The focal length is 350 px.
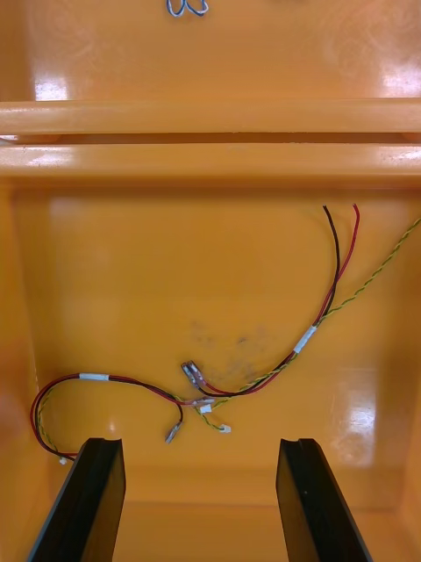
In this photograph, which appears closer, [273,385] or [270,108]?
[270,108]

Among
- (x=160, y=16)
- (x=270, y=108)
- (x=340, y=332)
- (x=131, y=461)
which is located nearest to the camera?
(x=270, y=108)

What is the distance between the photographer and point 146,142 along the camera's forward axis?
168 millimetres

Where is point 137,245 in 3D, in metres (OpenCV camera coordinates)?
(-0.046, -0.025, 0.243)

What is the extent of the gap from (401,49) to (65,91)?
210 millimetres

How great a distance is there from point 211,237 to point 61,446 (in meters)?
0.212

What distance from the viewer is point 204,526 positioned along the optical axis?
11.00 inches

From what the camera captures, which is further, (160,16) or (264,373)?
(264,373)

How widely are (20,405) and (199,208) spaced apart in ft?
0.644

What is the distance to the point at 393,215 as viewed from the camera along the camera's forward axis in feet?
0.768

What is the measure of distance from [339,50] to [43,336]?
0.918ft

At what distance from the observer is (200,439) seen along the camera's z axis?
0.279 m

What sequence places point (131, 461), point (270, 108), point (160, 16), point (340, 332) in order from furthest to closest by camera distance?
point (131, 461) → point (340, 332) → point (160, 16) → point (270, 108)

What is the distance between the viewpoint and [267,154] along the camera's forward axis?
0.545 ft

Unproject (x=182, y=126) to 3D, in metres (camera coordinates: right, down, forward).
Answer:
(-0.010, -0.073, 0.164)

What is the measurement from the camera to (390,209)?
0.765ft

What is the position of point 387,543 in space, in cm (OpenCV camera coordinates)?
(14.5, 20.7, 27.0)

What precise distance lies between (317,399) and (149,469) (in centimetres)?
15.0

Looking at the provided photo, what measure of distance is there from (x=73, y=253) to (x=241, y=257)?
4.70 inches

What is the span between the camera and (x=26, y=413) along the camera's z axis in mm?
264

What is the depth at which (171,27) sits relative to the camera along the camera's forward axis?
209 millimetres

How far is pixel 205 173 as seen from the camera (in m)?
0.170

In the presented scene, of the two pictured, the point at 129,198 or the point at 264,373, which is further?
the point at 264,373
